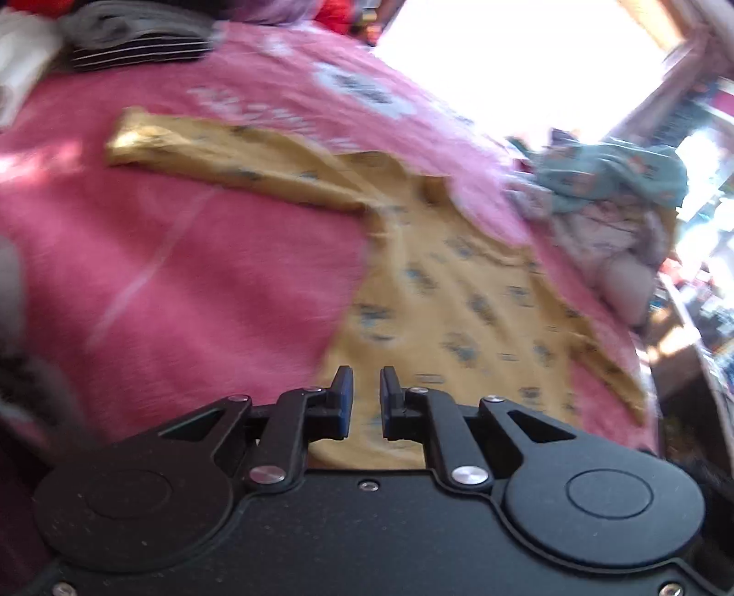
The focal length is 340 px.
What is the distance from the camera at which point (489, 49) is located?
2631 millimetres

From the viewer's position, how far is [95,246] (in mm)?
148

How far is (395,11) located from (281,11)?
1593 millimetres

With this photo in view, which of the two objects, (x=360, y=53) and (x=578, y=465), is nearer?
(x=578, y=465)

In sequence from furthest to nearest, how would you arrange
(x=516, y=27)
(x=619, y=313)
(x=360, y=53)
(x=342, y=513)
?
(x=516, y=27)
(x=360, y=53)
(x=619, y=313)
(x=342, y=513)

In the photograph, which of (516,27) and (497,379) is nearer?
(497,379)

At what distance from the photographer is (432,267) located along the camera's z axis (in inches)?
12.17

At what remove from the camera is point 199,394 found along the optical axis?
0.468 ft

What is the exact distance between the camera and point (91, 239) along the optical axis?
14.9 cm

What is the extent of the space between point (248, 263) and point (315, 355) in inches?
2.85

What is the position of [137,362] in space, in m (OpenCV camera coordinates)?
(-0.107, 0.031, 0.131)

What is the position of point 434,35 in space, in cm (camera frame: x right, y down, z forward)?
(67.4, -265.2, 269.4)

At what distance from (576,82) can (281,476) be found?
3784 mm

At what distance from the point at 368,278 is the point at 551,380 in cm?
22.3

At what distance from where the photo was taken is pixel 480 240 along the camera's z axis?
393 mm

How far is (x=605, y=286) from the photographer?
1.827 feet

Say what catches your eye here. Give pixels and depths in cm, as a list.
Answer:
- pink bed cover [183, 256]: 18.3 cm

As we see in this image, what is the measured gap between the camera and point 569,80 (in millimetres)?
2470
